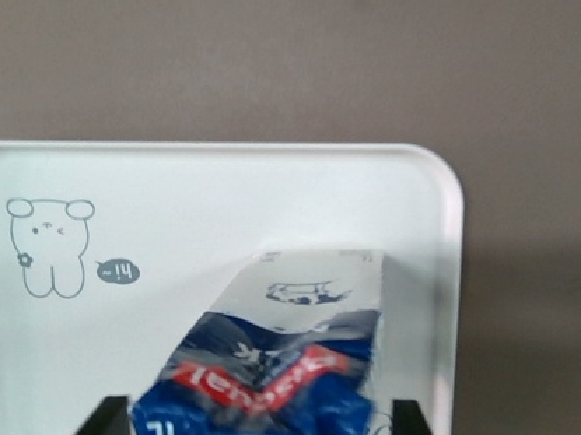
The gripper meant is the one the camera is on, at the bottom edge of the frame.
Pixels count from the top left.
The end effector points straight at the tray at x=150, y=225 after shifting 8 centimetres to the left and 4 centimetres up.
The forward offset of the tray from the gripper's fingertips along the approach axis is 17 centimetres.
